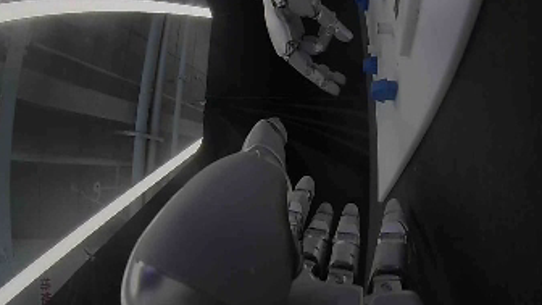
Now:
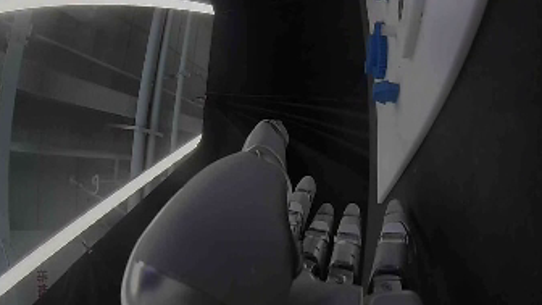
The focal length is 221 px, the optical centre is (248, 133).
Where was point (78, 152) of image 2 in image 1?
[79, 159]
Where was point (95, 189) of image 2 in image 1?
[97, 196]
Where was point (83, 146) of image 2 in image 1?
[83, 153]
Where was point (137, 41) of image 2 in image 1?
[136, 46]
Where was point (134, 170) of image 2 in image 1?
[135, 176]
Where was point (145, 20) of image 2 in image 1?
[144, 25]
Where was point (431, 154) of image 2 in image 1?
[430, 151]
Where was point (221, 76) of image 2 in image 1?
[220, 79]
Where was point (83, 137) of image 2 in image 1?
[83, 145]
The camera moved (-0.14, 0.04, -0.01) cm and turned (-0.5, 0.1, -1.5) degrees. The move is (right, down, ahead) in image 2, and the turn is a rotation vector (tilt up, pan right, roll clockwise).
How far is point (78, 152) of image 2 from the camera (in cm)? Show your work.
Same point in image 1: (79, 159)
Lens distortion: too large to triangulate
Depth by eye ≈ 168.3 cm
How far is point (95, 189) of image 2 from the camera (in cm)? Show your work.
Same point in image 1: (97, 196)
Lens distortion: too large to triangulate
Depth by eye ≈ 193.5 cm
